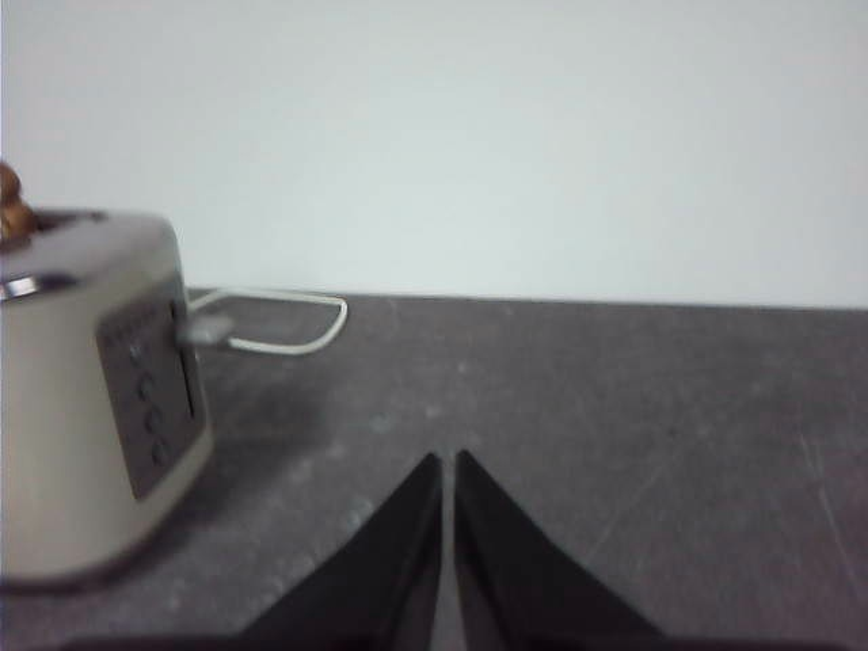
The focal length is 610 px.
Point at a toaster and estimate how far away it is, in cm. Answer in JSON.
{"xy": [106, 444], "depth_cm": 31.0}
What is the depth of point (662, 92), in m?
0.652
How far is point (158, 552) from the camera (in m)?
0.362
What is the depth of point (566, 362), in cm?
59.9
